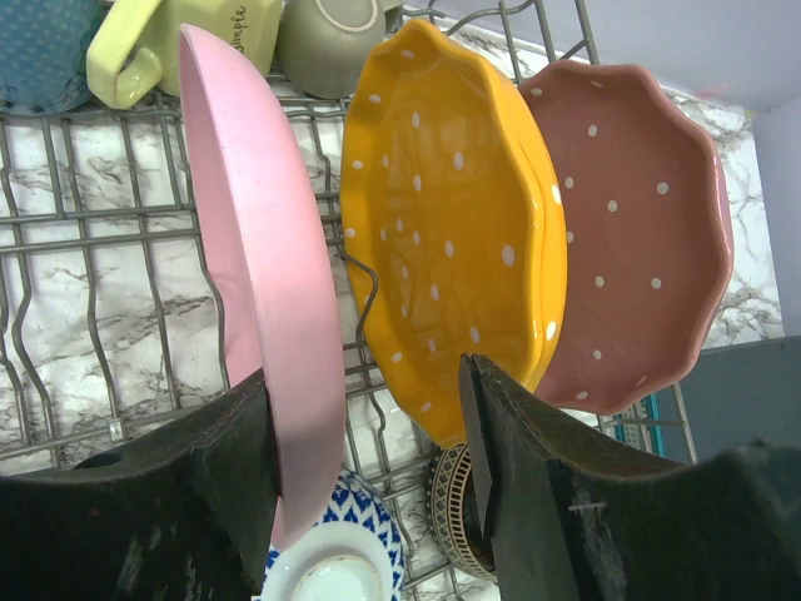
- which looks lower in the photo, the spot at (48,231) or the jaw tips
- The jaw tips.
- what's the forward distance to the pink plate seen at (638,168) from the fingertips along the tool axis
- 12.6 centimeters.
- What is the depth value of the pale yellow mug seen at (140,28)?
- 22.4 centimeters.
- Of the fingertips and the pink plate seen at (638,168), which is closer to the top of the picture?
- The pink plate seen at (638,168).
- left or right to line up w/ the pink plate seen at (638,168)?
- Right.
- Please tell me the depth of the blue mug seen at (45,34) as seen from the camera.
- 21.6 centimeters.
